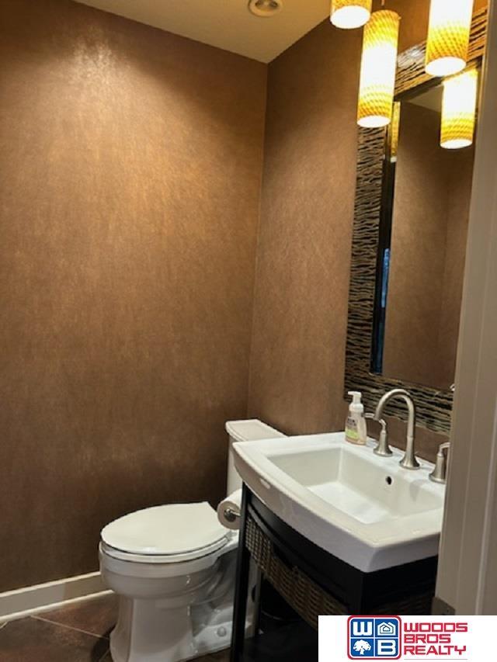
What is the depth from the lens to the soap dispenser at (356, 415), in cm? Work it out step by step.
Opposite edges: (355, 391), (355, 444)
Real span parallel to the image plane: about 17.5 cm
Apparent span = 444 - 391 = 53 px
Focal length: about 470 px
Distance from the camera = focal length * real span / apparent span = 470 * 17.5 / 53 = 155.2 cm
